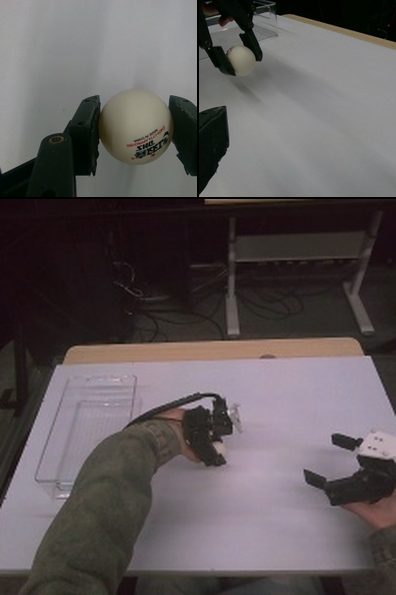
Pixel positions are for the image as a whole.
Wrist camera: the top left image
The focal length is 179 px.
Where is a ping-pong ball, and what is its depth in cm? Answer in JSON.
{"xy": [134, 126], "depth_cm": 7.3}
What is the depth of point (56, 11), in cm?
16.6
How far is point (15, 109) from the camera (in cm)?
17.1
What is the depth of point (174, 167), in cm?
15.7
